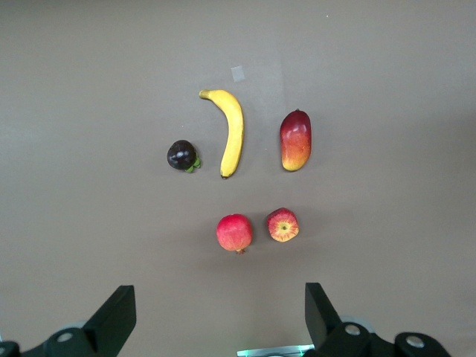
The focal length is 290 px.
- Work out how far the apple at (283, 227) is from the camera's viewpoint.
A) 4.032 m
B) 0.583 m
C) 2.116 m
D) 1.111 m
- B) 0.583 m
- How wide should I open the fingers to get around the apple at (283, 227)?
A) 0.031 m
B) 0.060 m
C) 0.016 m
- B) 0.060 m
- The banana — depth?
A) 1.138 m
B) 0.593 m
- B) 0.593 m
